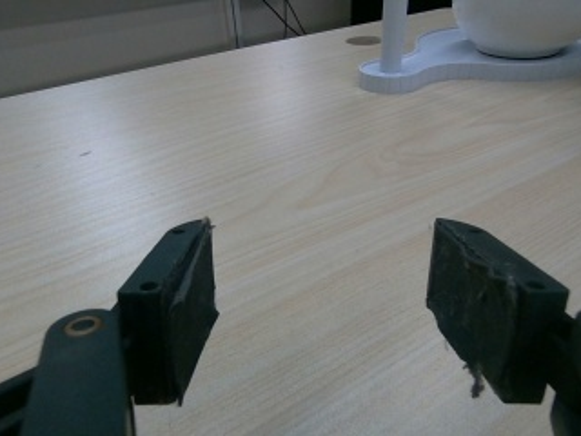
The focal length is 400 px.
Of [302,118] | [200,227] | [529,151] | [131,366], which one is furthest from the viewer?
[302,118]

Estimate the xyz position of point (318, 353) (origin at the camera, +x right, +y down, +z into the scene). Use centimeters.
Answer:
(1.0, 4.9, 14.4)

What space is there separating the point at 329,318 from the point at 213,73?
0.349 metres

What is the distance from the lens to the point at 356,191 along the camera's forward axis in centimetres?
22.8

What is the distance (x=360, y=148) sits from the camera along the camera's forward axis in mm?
270

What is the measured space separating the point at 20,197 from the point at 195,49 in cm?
138.5

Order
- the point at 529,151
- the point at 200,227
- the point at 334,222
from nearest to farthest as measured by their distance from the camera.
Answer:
1. the point at 200,227
2. the point at 334,222
3. the point at 529,151

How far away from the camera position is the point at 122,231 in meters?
0.209

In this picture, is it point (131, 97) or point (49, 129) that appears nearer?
point (49, 129)

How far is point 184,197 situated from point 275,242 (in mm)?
71

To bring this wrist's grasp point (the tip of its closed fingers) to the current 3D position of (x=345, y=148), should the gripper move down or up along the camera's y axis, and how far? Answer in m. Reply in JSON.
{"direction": "up", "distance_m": 0.056}

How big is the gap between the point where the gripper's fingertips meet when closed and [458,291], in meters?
0.039

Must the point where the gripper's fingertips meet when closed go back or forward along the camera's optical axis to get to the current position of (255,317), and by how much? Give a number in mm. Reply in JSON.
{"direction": "forward", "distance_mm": 45}

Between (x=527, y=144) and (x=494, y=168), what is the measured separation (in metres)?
0.044

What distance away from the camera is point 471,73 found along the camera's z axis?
0.362 metres

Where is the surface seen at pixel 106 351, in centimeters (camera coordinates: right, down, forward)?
(-2.9, 2.1, 6.1)

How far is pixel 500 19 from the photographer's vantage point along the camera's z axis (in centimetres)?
33.5

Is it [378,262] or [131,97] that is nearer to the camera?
[378,262]

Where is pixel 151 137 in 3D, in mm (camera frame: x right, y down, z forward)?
(-107, -62, 303)

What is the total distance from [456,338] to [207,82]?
37.7 centimetres

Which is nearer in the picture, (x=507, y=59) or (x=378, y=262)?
(x=378, y=262)

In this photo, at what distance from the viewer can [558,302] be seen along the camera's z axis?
6.8cm

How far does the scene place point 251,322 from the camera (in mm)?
157

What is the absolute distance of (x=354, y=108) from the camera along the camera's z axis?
32.7 cm

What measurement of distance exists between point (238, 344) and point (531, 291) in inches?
4.23

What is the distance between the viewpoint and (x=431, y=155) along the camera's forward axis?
25.7 cm

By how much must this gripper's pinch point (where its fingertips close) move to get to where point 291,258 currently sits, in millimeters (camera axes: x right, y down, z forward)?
(-9, 12, 72)
